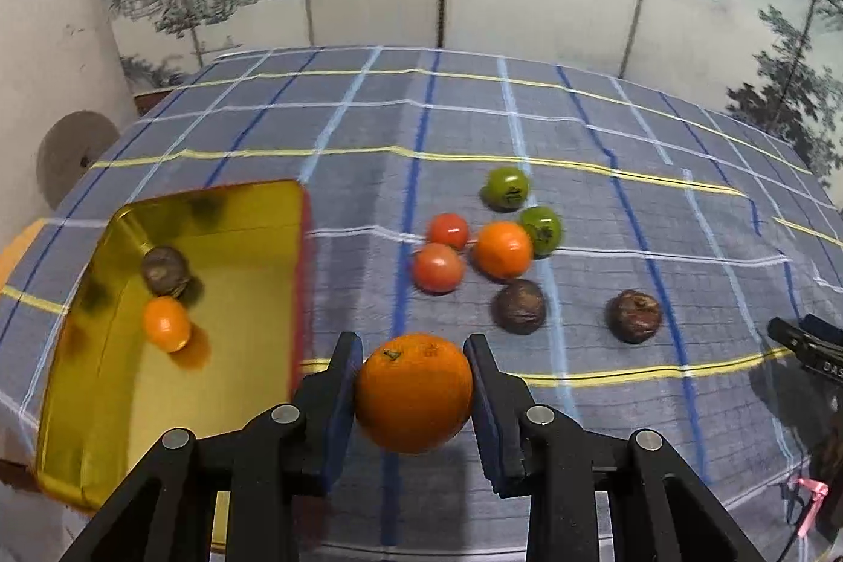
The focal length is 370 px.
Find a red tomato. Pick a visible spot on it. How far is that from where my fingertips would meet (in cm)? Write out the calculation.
Where the fingertips would meet: pixel (409, 344), depth ≈ 13.1 cm
Red tomato: pixel (437, 264), depth ≈ 23.3 cm
Ahead = object depth − fingertip depth = 23.3 − 13.1 = 10.2 cm
Right of the fingertips ≈ 1.7 cm
Down from the fingertips ≈ -2.4 cm
Straight-line distance = √(ahead² + right² + down²) = √(10.2² + 1.7² + (-2.4)²) = 10.6 cm
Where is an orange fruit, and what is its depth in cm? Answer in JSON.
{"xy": [414, 387], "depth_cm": 9.3}
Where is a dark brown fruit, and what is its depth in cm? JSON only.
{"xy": [632, 311], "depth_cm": 21.5}
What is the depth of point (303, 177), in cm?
33.2
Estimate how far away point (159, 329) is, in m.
0.194
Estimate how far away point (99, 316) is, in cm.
20.4
